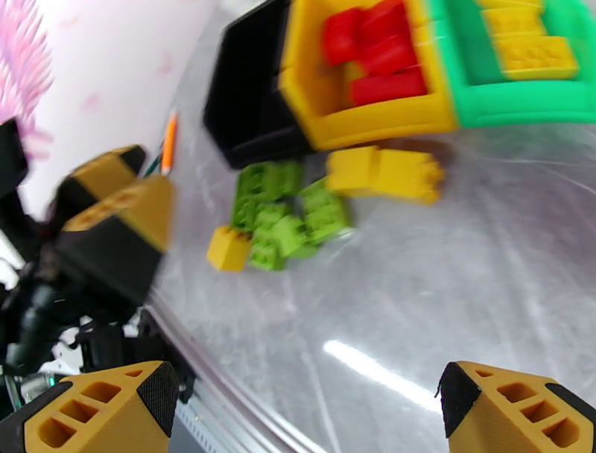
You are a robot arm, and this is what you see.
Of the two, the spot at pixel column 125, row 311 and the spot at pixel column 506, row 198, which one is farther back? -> the spot at pixel column 506, row 198
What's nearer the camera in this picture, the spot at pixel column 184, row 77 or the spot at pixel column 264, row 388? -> the spot at pixel column 264, row 388
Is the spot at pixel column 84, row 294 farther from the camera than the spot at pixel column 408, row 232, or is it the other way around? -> the spot at pixel column 408, row 232
